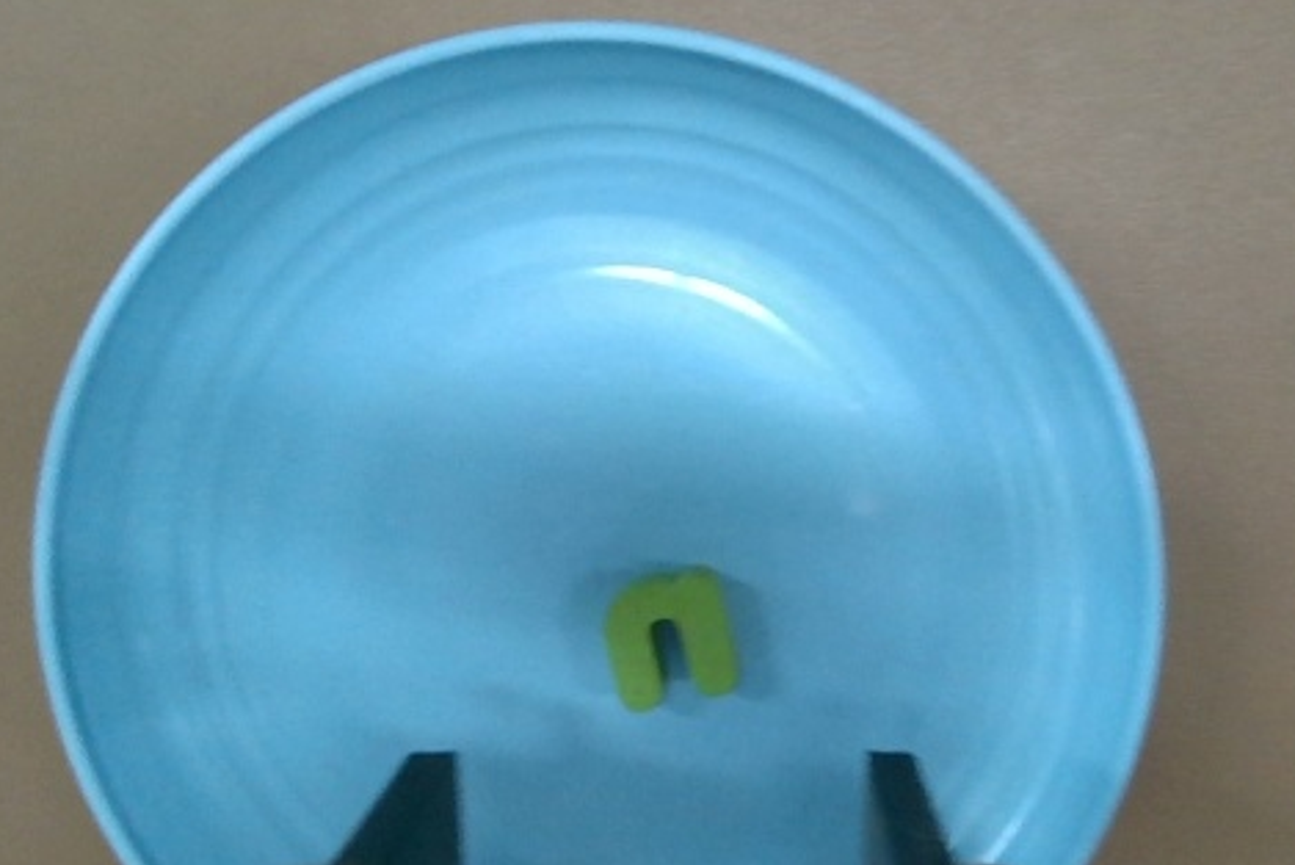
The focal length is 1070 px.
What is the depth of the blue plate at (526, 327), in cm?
18.4
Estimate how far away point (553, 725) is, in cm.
20.8
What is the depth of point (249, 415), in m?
0.198
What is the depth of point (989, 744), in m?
0.199
